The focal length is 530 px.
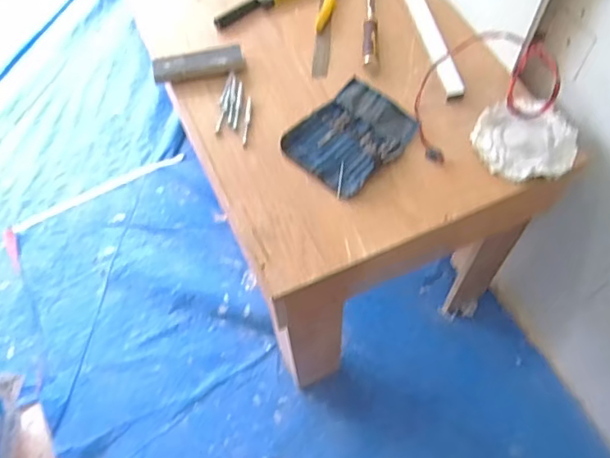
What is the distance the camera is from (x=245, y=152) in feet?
3.106

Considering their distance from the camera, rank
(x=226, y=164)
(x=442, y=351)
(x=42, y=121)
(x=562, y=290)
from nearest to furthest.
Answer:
1. (x=226, y=164)
2. (x=562, y=290)
3. (x=442, y=351)
4. (x=42, y=121)

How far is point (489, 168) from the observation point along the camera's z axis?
3.021 feet

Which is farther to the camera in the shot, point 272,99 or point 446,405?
point 446,405

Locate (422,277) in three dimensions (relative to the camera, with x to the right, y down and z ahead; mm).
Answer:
(331, 138, 1489)

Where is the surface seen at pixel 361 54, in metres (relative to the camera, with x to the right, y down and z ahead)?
(0.112, -0.339, 1.045)

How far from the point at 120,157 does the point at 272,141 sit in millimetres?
948

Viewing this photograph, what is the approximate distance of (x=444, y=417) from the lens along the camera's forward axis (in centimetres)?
130.3

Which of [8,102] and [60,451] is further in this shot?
[8,102]

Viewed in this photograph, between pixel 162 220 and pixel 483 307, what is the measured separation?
0.963 meters

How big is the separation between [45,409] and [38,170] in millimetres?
777

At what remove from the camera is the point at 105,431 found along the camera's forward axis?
1.316 meters

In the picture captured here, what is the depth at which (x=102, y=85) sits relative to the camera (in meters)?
1.909

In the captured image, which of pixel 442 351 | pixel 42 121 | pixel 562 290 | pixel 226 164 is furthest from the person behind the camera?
pixel 42 121

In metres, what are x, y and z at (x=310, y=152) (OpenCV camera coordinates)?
(0.010, -0.133, 0.931)

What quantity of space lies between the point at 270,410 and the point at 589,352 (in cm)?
77.2

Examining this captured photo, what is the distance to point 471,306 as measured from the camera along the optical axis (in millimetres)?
1456

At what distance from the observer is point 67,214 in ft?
5.367

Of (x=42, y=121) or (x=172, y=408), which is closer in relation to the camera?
(x=172, y=408)

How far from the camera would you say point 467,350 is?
4.550ft

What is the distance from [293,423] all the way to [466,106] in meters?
0.848

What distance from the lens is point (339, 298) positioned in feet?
3.460

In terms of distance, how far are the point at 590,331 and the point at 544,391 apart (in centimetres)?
23.2
